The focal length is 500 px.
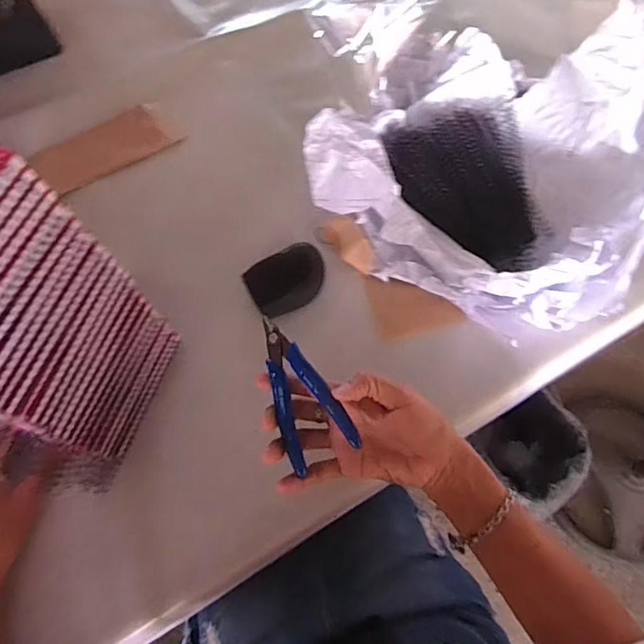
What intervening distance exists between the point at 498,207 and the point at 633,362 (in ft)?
3.000

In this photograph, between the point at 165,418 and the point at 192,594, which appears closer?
the point at 192,594

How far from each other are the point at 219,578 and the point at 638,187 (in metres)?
0.525

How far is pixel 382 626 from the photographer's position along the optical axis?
0.483m

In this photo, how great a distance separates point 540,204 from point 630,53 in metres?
0.149

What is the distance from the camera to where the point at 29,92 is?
671 mm

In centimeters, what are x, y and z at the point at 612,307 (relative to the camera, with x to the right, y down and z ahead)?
(29.7, -1.4, 51.3)

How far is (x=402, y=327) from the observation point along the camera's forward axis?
0.519m

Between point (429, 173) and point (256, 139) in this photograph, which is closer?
point (429, 173)

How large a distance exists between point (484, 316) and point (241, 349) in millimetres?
247

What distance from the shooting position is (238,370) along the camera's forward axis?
1.657 ft

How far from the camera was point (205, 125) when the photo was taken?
647 mm

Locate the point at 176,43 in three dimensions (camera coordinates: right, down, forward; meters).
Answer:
(-0.207, -0.397, 0.716)

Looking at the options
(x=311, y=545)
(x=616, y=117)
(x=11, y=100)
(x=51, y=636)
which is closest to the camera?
(x=51, y=636)

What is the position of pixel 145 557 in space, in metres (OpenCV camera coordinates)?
(-0.150, 0.200, 0.425)

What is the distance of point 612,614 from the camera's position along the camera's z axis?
356 mm

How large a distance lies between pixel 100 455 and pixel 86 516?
0.173 feet

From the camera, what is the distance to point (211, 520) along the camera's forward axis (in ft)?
1.455

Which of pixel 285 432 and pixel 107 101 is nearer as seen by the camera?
pixel 285 432

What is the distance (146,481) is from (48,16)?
693 mm

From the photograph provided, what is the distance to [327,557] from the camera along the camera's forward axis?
564 mm

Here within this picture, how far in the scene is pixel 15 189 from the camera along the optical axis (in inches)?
10.61

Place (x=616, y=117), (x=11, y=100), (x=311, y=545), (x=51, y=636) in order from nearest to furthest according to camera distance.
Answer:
1. (x=51, y=636)
2. (x=616, y=117)
3. (x=311, y=545)
4. (x=11, y=100)
